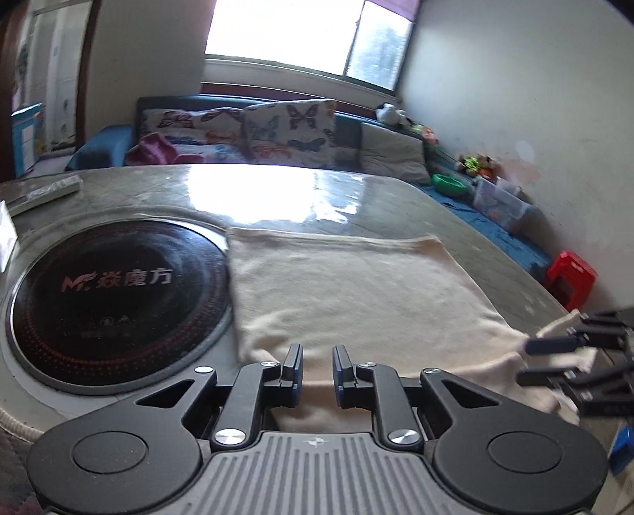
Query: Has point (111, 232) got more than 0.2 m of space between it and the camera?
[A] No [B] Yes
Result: [B] Yes
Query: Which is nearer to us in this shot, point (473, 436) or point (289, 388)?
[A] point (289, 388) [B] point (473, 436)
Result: [B] point (473, 436)
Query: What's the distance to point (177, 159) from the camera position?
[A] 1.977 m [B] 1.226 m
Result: [B] 1.226 m
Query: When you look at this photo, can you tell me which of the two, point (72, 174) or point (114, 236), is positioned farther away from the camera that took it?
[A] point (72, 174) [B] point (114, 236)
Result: [A] point (72, 174)
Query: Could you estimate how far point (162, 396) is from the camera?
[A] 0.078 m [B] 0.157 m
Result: [A] 0.078 m
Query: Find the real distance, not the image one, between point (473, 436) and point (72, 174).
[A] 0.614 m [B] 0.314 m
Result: [A] 0.614 m
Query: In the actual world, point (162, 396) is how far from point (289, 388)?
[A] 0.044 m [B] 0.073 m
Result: [A] 0.044 m
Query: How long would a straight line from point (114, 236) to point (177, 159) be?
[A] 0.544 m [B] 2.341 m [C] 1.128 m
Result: [C] 1.128 m
